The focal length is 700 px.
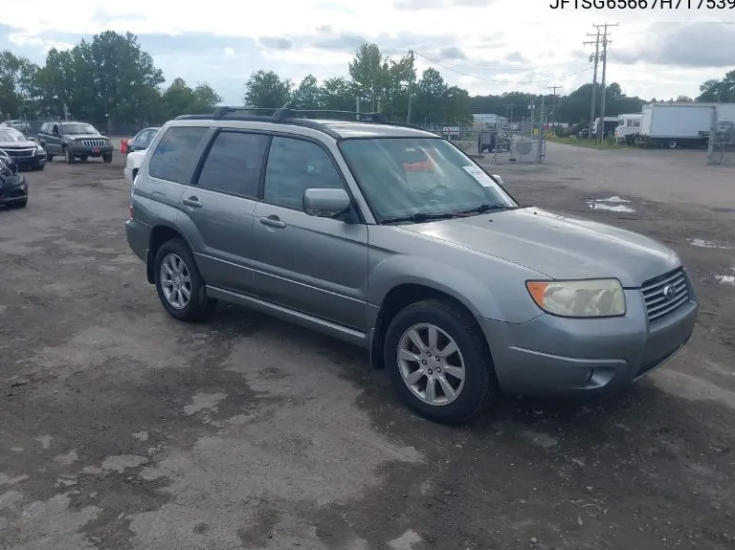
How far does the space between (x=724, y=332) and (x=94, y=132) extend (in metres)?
28.3

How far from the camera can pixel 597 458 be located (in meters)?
4.03

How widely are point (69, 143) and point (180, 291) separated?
24.6 meters

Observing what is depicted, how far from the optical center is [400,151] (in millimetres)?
5334

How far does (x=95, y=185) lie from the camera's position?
1962 centimetres

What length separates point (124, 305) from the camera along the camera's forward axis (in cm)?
704

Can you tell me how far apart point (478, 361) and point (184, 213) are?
3.16 meters

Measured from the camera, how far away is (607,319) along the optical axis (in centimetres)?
395

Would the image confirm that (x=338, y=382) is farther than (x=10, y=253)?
No

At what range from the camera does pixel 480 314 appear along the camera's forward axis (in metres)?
4.06

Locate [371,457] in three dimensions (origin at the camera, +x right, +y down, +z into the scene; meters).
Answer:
(0.02, 1.04, 3.99)

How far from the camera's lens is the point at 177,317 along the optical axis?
6420 millimetres

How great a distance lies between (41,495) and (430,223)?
9.14 ft

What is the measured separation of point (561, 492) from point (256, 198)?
3138 mm

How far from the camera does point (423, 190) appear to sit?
16.7 ft

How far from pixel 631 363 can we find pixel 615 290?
0.43 metres

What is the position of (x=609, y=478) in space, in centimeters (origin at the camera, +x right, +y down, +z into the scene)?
(130, 110, 381)

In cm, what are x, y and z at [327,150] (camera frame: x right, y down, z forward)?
(-29, -90, 509)

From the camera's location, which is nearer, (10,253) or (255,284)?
(255,284)

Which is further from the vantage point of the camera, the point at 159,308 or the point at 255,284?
the point at 159,308

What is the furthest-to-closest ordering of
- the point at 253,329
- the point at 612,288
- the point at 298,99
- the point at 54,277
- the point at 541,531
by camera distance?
the point at 298,99, the point at 54,277, the point at 253,329, the point at 612,288, the point at 541,531

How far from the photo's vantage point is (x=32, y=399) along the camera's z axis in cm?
473

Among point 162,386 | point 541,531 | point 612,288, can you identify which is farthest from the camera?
point 162,386
